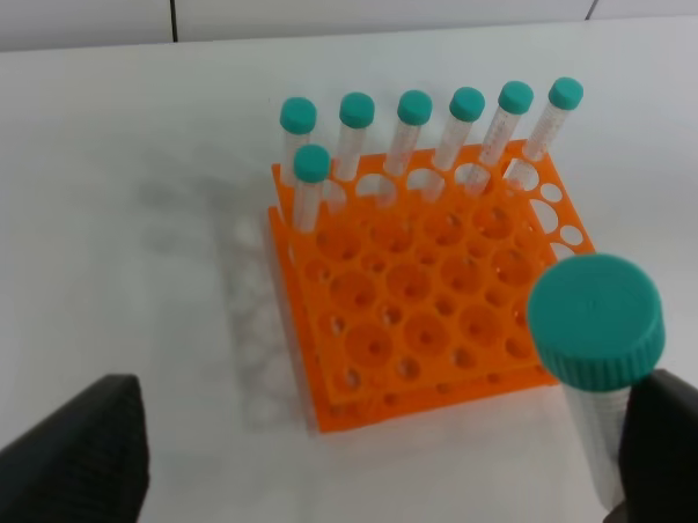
Query: Quick sanity check: is the test tube at (298, 118) closer than 20 centimetres to the end effector tips? Format: JSON
Result: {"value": false}
